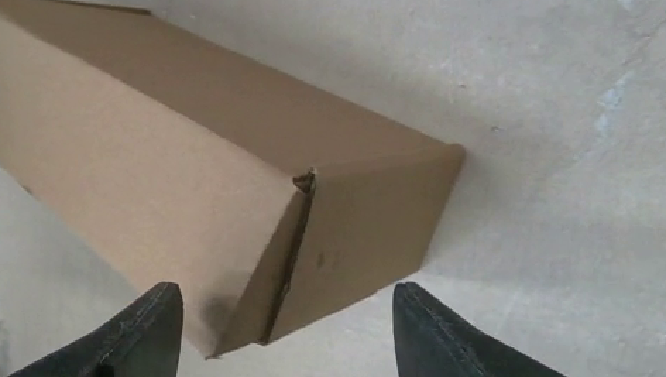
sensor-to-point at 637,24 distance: 7 inches.
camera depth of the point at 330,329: 11 inches.
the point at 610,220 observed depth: 8 inches.
